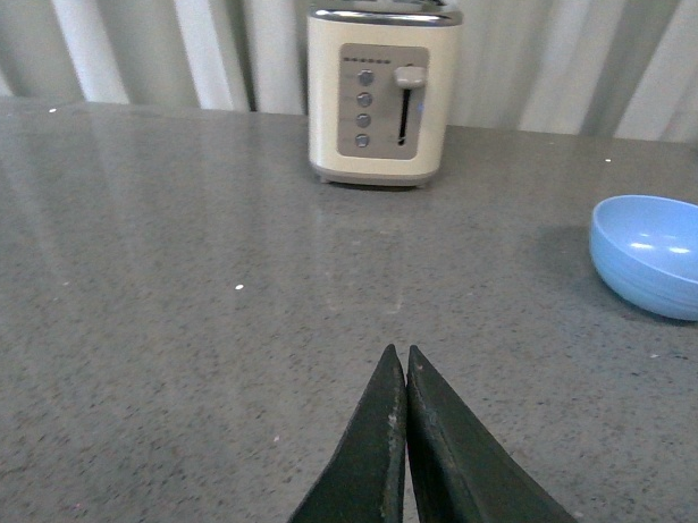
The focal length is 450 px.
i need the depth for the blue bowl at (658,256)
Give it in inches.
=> 15.9in.
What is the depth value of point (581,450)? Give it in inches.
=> 9.8in.
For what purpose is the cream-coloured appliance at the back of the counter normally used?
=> Toasting bread
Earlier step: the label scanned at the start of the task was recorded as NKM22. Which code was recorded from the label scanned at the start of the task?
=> NKM22
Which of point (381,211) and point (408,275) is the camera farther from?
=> Point (381,211).
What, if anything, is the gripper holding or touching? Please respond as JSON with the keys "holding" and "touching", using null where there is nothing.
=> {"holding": null, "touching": null}
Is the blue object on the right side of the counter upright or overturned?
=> Upright
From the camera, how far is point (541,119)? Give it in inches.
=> 27.8in.
